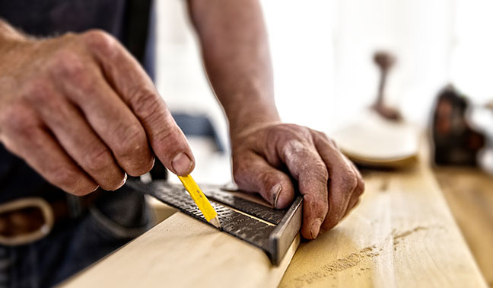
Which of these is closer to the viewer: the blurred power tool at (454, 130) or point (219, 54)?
point (219, 54)

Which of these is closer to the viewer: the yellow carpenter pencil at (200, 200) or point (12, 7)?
yellow carpenter pencil at (200, 200)

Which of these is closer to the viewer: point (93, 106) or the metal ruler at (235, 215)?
point (93, 106)

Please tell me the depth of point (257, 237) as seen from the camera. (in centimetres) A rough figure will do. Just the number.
37

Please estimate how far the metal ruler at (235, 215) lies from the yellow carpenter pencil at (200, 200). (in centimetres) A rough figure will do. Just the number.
4

